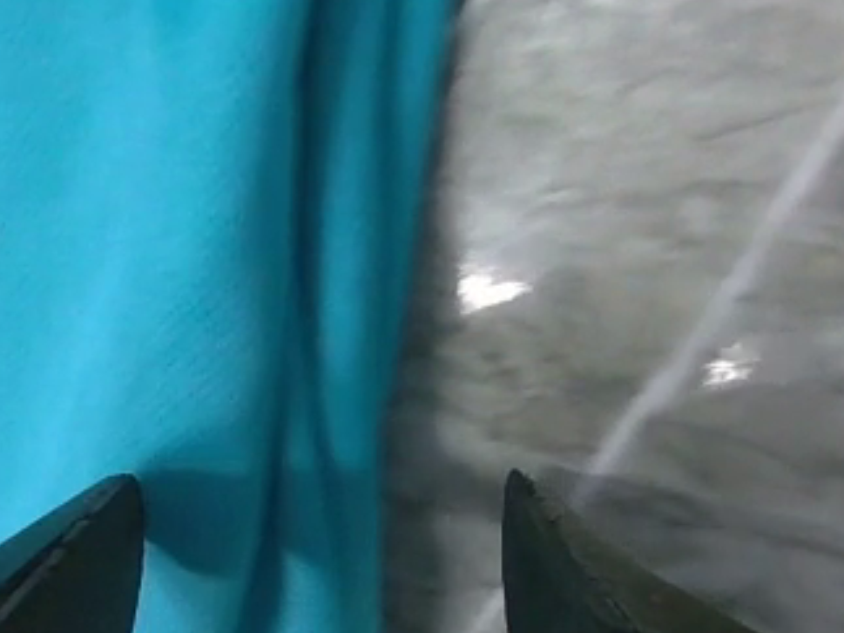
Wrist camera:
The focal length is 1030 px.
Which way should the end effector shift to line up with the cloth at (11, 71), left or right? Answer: left
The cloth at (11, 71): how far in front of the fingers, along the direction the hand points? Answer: roughly 1.9 in
